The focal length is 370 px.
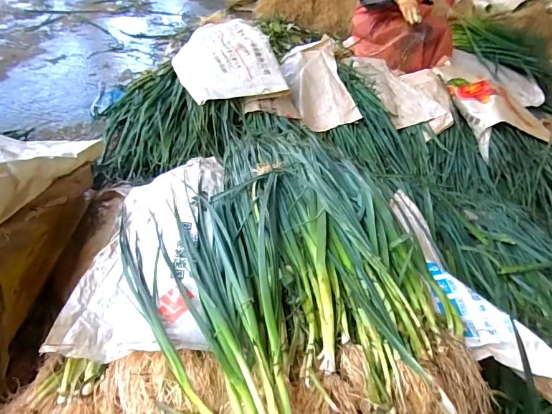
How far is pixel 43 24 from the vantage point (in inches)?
83.67

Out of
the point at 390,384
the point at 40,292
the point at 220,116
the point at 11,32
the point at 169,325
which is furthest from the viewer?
the point at 11,32

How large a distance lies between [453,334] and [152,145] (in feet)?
3.24

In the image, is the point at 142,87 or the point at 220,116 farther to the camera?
the point at 142,87

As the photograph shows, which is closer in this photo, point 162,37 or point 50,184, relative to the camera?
point 50,184

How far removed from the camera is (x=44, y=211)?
0.75m

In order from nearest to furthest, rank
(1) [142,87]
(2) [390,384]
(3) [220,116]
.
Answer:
(2) [390,384]
(3) [220,116]
(1) [142,87]

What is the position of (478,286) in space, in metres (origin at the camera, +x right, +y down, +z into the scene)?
(0.467, 0.183, 0.855)

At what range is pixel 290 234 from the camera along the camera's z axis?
0.67 meters

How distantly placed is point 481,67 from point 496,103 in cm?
81.8

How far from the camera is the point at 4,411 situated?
0.54m

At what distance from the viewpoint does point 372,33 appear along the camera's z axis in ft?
6.18

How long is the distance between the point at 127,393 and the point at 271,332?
9.40 inches

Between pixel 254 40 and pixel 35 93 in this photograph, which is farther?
pixel 35 93

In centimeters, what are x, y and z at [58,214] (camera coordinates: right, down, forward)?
(-46.5, 1.5, 79.3)

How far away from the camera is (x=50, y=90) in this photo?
1.59 metres

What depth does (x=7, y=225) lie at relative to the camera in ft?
2.15

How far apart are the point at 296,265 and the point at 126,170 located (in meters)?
0.74

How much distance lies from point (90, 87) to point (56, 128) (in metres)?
0.34

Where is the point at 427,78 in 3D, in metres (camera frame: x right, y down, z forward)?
(0.632, -0.536, 1.547)

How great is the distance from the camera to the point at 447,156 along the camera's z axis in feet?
4.36

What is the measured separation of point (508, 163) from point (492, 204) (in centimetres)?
27.8

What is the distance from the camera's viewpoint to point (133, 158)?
3.854 ft
